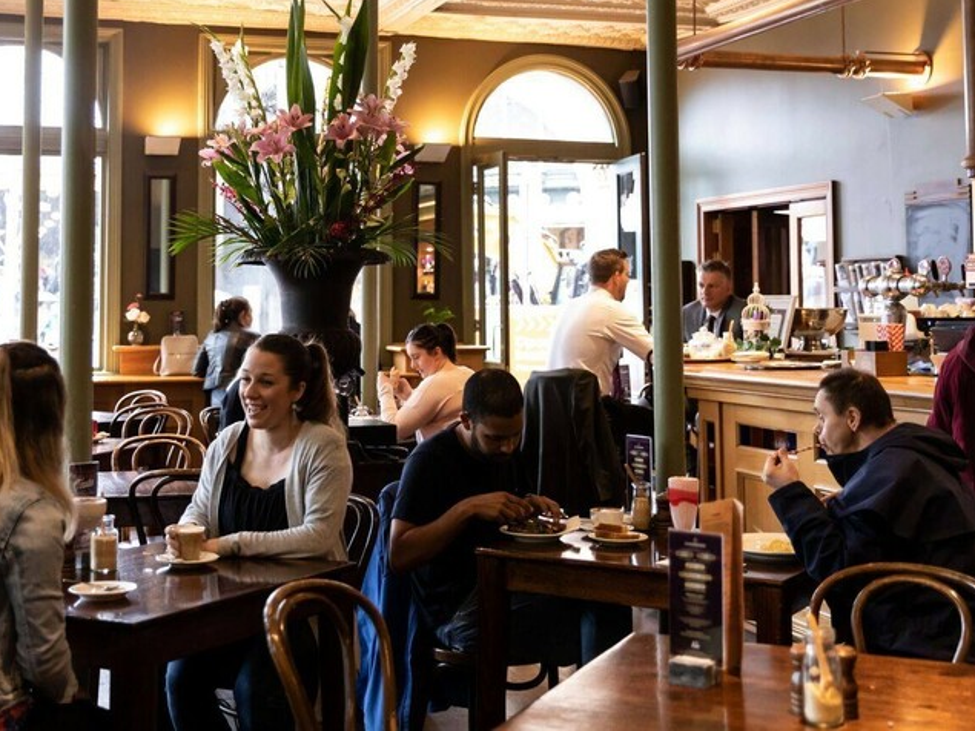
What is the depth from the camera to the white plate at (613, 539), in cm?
341.4
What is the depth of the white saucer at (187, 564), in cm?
319.8
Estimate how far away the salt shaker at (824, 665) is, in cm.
197.1
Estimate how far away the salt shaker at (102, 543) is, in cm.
309.2
